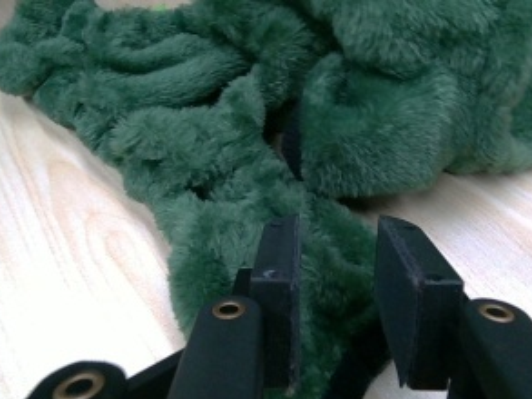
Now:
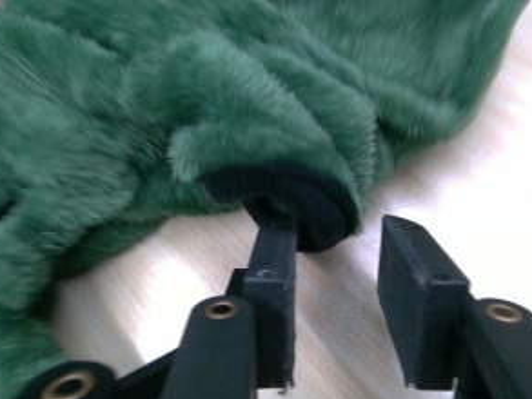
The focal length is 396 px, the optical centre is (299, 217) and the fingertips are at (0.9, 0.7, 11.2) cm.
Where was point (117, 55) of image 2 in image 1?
out of view
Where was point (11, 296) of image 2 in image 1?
[254, 111]
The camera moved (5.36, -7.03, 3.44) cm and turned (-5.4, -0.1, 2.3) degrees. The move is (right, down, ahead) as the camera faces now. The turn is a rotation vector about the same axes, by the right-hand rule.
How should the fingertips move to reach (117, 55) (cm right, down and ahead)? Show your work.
Match in image 1: out of view, so can't triangulate
Depth by eye ~ 10.8 cm
Right of the camera = (x - centre x) * depth / focal length = (117 - 299) * 10.8 / 396 = -5.0 cm
Down from the camera = (y - centre y) * depth / focal length = (55 - 217) * 10.8 / 396 = -4.4 cm
From the fingertips = (right, down, depth) - fingertips = (-5.0, -4.4, 10.8) - (0.9, 0.7, 11.2) = (-5.9, -5.1, -0.4) cm
Between the fingers? no
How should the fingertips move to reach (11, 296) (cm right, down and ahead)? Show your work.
Match in image 1: (254, 111)
Lens distortion: small
Corrected for the turn = (254, 111) rotated by (5.4, 0.1, -2.3) degrees = (248, 72)
Parallax in x = 248 - 11 = 237 px
Pixels from centre = 248 - 299 = -51 px
Depth = (focal length * move right - pixels from centre * move ahead) / parallax = (396 * 5.36 - (-51) * 3.44) / 237 = (2122.56 - (-175.44)) / 237 = 2298 / 237 = 9.7 cm
Right of the camera = (x - centre x) * depth / focal length = (11 - 299) * 9.7 / 396 = -7.1 cm
Down from the camera = (y - centre y) * depth / focal length = (296 - 217) * 9.7 / 396 = 1.9 cm
From the fingertips = (right, down, depth) - fingertips = (-7.1, 1.9, 9.7) - (0.9, 0.7, 11.2) = (-8.0, 1.2, -1.5) cm
Between the fingers? no
